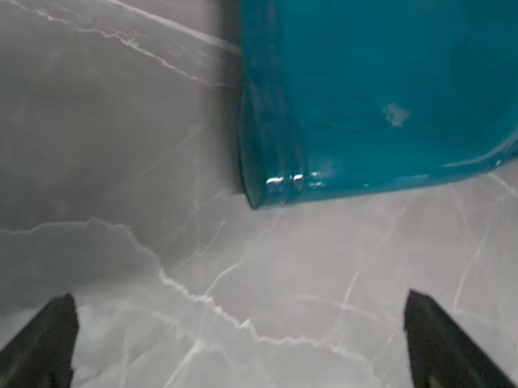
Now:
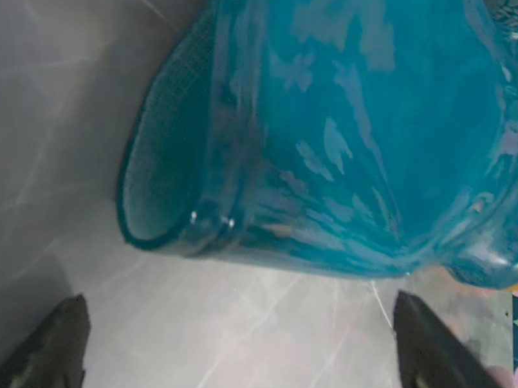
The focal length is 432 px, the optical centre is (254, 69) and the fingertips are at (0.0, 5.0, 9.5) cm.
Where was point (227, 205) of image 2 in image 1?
[288, 172]
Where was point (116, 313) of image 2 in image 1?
[271, 253]
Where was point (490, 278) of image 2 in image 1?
out of view
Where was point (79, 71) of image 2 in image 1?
[199, 136]
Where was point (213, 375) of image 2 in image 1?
[359, 279]
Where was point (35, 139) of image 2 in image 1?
[192, 178]
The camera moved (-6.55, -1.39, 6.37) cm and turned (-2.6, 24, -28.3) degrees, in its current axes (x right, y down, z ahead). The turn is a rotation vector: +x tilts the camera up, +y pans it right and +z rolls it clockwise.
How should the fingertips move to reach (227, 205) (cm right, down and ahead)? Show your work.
Match in image 1: (288, 172)
Lens distortion: small
With the camera's turn undone = (288, 172) rotated by (2.6, -24, 28.3) degrees = (55, 117)
Disparity in x = 55 - 227 = -172 px
Pixels from centre = 55 - 254 = -199 px
Depth = (focal length × move right - pixels from centre × move ahead) / disparity = (432 × (-6.55) - (-199) × 6.37) / (-172) = (-2829.6 - (-1267.63)) / (-172) = -1561.97 / (-172) = 9.1 cm
Right of the camera ≈ -0.6 cm
Down from the camera ≈ 2.7 cm
From the fingertips = (right, down, depth) - fingertips = (-0.6, 2.7, 9.1) - (0.0, 5.0, 9.5) = (-0.6, -2.3, -0.4) cm
Would the fingertips close on that exact spot? no
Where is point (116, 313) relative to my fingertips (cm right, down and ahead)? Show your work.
Match in image 1: (271, 253)
Lens distortion: small
With the camera's turn undone = (271, 253) rotated by (2.6, -24, 28.3) degrees = (-7, 189)
Disparity in y = 189 - 313 = -124 px
Pixels from centre = 189 - 69 = 120 px
Depth = (focal length × move down - pixels from centre × move ahead) / disparity = (432 × (-1.39) - 120 × 6.37) / (-124) = (-600.48 - 764.4) / (-124) = -1364.88 / (-124) = 11.0 cm
Right of the camera ≈ -3.5 cm
Down from the camera ≈ 5.8 cm
From the fingertips = (right, down, depth) - fingertips = (-3.5, 5.8, 11.0) - (0.0, 5.0, 9.5) = (-3.5, 0.8, 1.5) cm
Would the fingertips close on that exact spot? maybe
